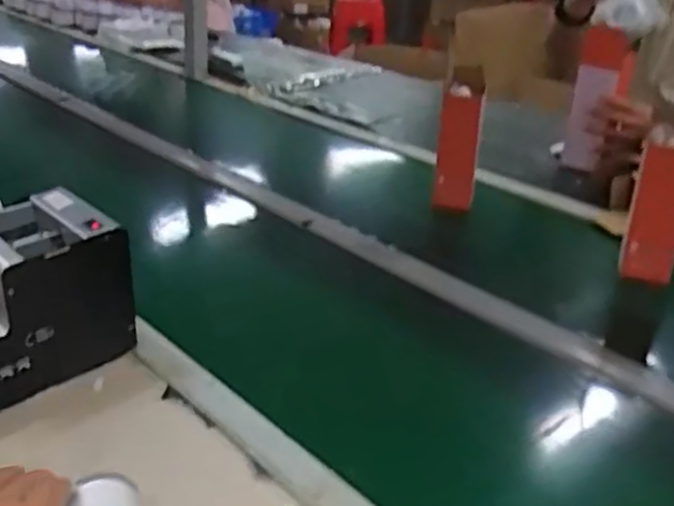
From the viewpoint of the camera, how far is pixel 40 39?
6.514ft

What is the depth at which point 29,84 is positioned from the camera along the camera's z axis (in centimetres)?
148.1

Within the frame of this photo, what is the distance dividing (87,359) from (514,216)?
74.8 centimetres

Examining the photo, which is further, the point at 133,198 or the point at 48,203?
the point at 133,198

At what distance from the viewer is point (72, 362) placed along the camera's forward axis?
0.685m

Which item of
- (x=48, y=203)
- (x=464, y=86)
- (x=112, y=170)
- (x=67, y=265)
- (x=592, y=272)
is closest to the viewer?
(x=67, y=265)

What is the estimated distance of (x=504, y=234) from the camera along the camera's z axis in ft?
4.072

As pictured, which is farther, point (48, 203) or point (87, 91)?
point (87, 91)

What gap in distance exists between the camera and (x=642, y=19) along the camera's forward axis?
1.148 metres

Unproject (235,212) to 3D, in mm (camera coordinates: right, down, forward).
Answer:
(-295, -118, 2107)

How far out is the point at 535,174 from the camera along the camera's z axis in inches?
52.55

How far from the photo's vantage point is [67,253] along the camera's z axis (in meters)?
0.633

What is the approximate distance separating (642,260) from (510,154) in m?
0.467

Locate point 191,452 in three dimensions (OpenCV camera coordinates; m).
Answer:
(-0.125, 0.168, 0.631)

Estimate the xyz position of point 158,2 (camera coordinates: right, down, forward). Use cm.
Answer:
(-52.0, -72.8, 206.3)

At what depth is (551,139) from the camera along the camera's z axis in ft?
4.426

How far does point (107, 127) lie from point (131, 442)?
864mm

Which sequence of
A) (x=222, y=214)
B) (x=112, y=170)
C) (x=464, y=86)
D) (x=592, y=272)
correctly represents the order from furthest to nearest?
(x=222, y=214), (x=112, y=170), (x=592, y=272), (x=464, y=86)

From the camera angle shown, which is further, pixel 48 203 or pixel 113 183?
pixel 113 183

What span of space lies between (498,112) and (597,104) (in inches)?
14.73

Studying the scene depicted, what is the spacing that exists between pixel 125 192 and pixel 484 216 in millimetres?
687

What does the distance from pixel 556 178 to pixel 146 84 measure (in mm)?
890

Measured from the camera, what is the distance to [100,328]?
27.44 inches
